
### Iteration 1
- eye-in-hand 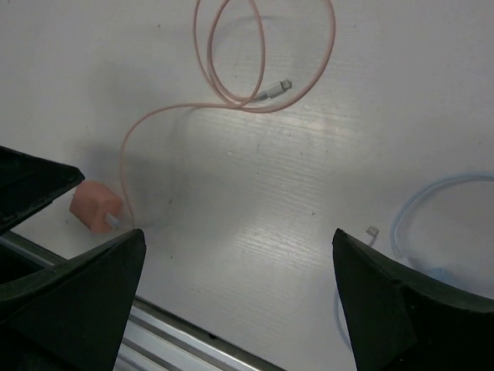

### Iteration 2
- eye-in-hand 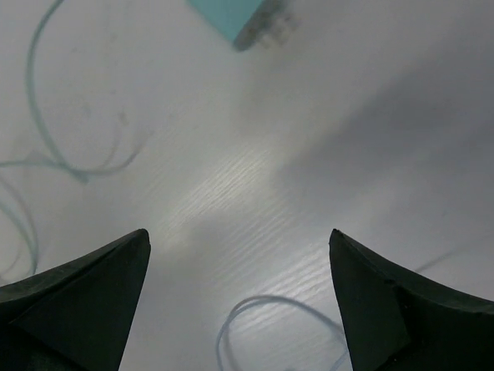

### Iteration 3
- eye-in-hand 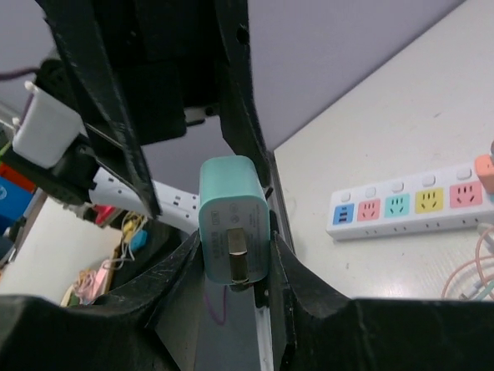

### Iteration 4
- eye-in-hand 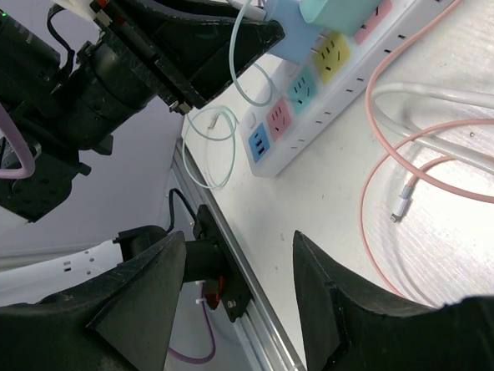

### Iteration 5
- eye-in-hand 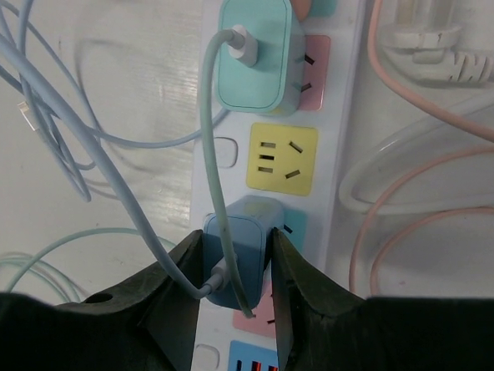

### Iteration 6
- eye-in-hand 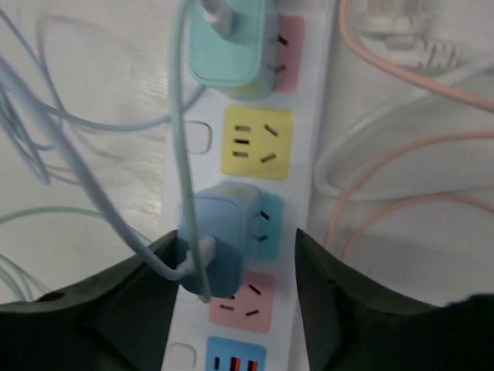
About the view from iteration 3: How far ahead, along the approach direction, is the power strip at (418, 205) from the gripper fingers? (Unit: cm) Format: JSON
{"answer_cm": 19.0}
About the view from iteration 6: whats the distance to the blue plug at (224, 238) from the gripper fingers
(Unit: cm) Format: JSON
{"answer_cm": 1.9}
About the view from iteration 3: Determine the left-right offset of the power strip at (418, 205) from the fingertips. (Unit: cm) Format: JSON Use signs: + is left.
{"left_cm": -22.7}
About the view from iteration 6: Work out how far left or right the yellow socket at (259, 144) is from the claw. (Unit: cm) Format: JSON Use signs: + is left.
{"left_cm": -1.0}
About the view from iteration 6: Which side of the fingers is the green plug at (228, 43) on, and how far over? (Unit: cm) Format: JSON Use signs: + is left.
{"left_cm": 0.4}
